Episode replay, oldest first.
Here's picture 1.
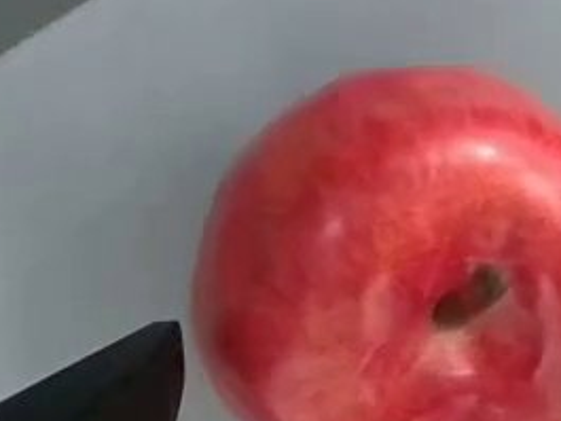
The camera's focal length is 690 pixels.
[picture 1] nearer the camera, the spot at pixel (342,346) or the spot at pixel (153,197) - the spot at pixel (342,346)
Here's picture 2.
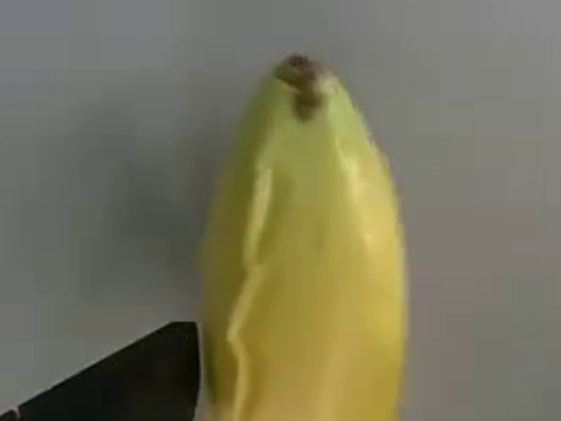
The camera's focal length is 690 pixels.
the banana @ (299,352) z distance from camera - 0.095m
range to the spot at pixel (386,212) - 0.096m
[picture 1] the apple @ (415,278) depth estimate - 0.095m
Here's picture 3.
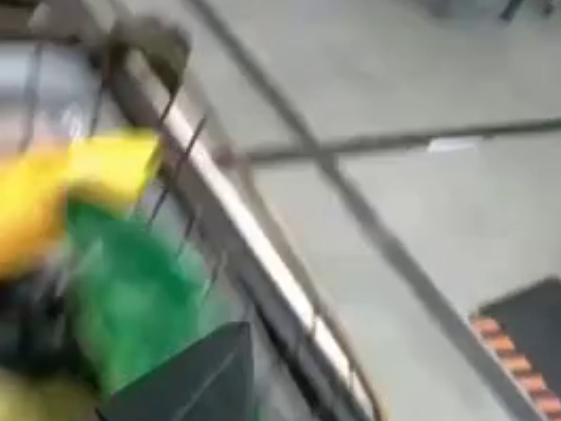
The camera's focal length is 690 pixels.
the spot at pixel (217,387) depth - 0.085m
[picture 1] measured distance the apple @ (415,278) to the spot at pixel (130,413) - 0.041m
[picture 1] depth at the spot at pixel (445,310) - 0.097m
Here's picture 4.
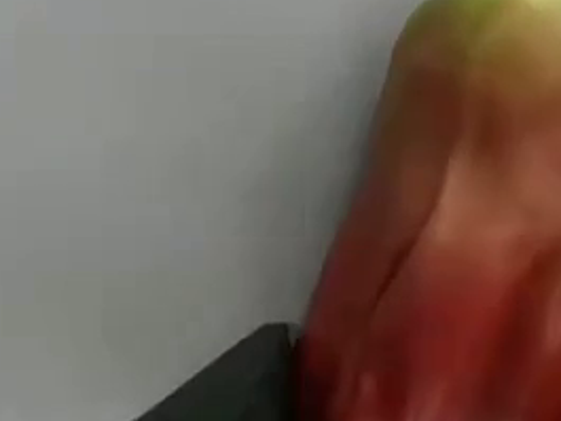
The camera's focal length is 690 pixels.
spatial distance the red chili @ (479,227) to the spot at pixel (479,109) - 0.014m
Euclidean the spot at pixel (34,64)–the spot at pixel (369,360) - 0.057m
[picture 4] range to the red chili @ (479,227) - 0.079m
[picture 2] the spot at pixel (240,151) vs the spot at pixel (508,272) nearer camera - the spot at pixel (240,151)
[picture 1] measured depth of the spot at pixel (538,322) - 0.096m
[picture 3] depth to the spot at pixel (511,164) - 2.344m
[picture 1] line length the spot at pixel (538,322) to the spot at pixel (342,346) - 0.029m
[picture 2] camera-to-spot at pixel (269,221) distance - 0.092m
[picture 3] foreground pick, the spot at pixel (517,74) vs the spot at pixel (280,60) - the spot at pixel (280,60)
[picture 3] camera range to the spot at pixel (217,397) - 0.085m
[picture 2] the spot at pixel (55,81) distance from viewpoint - 0.105m
